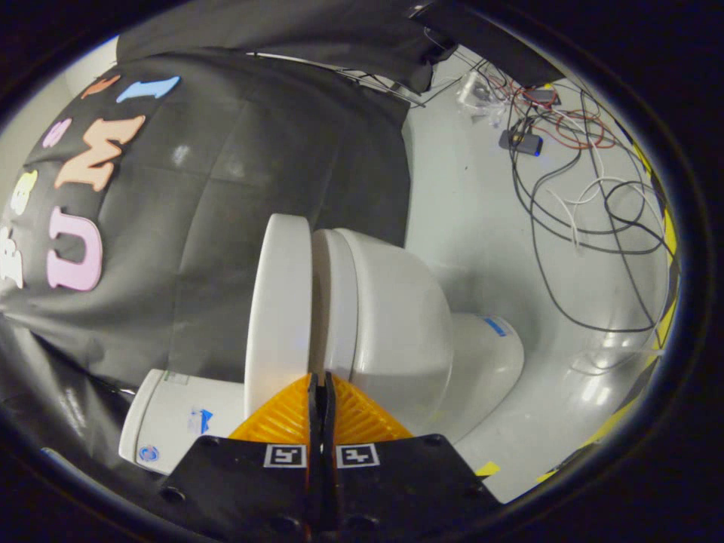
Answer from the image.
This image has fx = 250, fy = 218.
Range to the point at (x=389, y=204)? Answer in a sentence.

I'd say 31.5 inches.

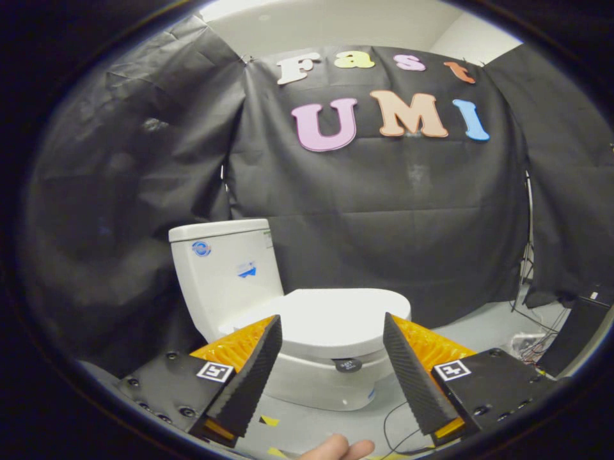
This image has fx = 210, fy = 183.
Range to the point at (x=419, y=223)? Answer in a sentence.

I'd say 30.4 inches.

